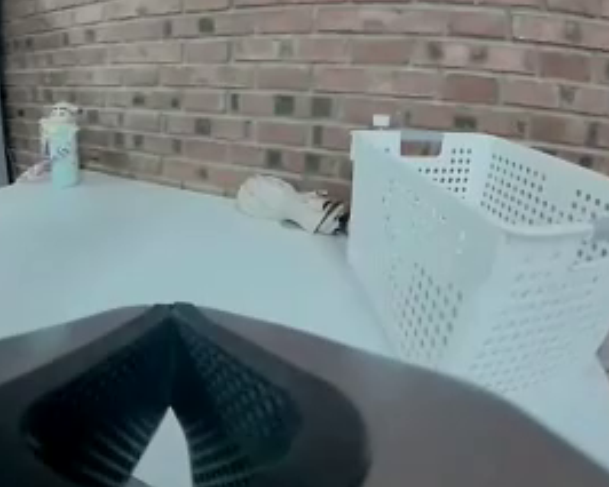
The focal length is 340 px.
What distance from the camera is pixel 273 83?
0.667 m

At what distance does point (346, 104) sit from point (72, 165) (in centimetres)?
67.6

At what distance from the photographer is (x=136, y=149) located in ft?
2.634

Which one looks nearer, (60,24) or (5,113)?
(60,24)

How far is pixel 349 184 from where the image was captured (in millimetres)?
736

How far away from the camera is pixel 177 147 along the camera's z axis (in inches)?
30.57

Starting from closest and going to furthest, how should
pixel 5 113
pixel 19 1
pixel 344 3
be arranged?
pixel 344 3
pixel 19 1
pixel 5 113

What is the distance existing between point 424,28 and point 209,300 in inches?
23.29

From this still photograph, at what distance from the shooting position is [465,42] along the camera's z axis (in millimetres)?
573

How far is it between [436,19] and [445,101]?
0.495 feet

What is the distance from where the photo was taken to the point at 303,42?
619mm

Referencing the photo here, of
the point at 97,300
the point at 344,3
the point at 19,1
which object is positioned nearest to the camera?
the point at 97,300

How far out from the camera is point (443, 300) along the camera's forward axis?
0.334m

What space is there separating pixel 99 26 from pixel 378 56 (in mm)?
701

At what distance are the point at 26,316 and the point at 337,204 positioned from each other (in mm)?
543

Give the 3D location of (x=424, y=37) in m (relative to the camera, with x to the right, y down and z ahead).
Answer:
(0.243, -0.355, 0.582)

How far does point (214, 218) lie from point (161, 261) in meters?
0.190

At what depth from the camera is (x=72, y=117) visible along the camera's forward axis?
67.1cm

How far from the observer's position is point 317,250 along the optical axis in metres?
0.633

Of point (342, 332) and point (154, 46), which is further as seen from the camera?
point (154, 46)

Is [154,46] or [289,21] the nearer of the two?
[289,21]

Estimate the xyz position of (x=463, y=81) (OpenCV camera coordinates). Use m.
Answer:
(0.309, -0.275, 0.607)

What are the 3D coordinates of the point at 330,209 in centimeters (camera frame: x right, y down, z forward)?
(4.9, -6.2, 66.4)
